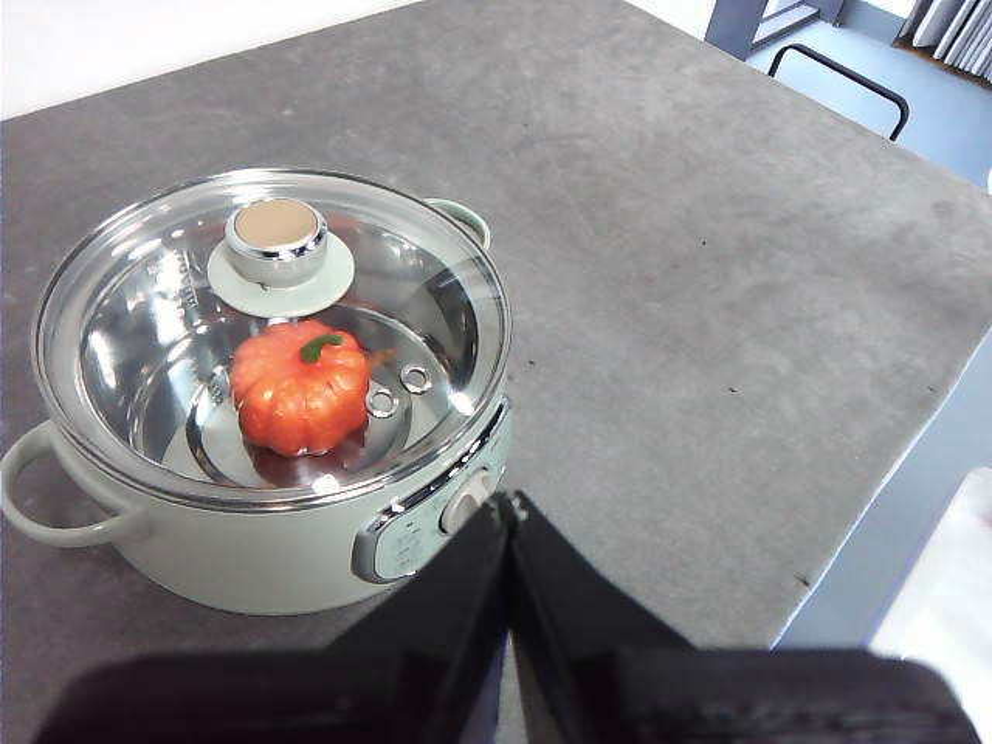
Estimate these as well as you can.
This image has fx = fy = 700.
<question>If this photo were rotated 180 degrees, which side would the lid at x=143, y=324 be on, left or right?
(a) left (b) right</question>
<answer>b</answer>
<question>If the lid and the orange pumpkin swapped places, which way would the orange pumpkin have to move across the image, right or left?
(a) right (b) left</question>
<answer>b</answer>
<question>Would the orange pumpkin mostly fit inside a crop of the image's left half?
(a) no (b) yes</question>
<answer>b</answer>
